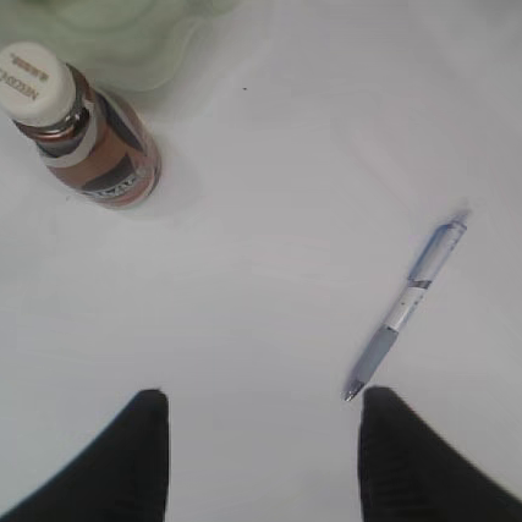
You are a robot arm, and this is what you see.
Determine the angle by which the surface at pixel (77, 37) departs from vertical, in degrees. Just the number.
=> 85
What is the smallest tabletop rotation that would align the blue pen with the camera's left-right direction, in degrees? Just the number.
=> 57
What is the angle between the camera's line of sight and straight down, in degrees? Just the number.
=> 4
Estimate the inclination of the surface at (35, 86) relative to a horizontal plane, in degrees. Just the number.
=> 8
